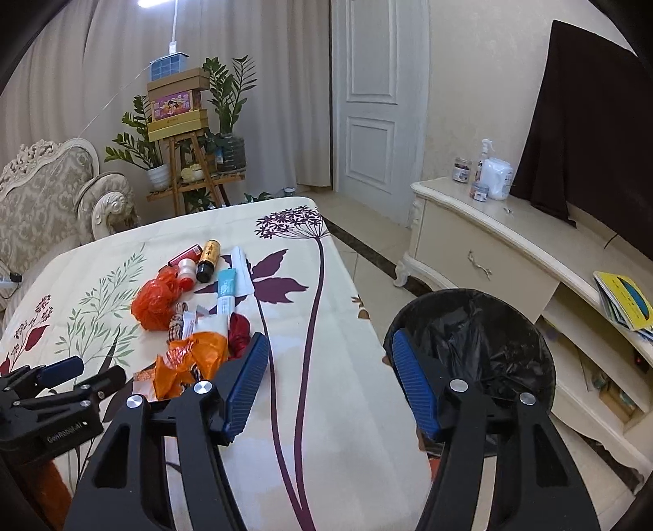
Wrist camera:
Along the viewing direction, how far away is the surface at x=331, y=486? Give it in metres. Approx. 0.12 metres
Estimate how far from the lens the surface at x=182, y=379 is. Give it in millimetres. Approx. 151 millimetres
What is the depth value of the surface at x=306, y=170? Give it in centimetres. Approx. 212 centimetres
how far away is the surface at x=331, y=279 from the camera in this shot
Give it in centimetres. Approx. 29 centimetres
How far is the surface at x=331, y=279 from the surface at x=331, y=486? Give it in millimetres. Approx. 215 millimetres
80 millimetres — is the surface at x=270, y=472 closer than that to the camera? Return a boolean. False
